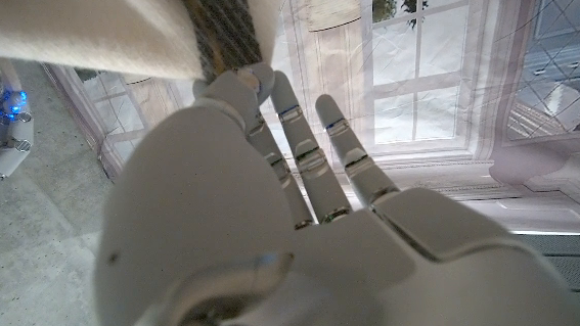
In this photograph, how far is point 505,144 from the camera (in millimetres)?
556

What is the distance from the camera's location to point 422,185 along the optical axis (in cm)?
64.3

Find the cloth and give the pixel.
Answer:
(87, 27)

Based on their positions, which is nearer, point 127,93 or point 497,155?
point 497,155

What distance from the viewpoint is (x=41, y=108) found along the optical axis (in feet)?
2.451

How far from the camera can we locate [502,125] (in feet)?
1.783

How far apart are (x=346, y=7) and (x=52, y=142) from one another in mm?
1036

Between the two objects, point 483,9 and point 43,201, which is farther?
point 43,201

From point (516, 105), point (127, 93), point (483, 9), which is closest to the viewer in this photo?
point (483, 9)

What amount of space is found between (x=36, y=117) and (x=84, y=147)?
16.8 centimetres

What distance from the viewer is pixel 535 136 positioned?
0.542 meters

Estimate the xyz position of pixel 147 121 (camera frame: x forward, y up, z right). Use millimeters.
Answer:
(738, 128, -478)

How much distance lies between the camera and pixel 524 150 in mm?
555

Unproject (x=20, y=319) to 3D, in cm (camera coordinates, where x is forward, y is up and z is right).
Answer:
(63.9, -45.2, -84.7)

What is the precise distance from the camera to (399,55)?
1.724 ft

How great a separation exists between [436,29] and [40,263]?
50.59 inches

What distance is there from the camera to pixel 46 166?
74.3 centimetres

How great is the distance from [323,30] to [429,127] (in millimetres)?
326
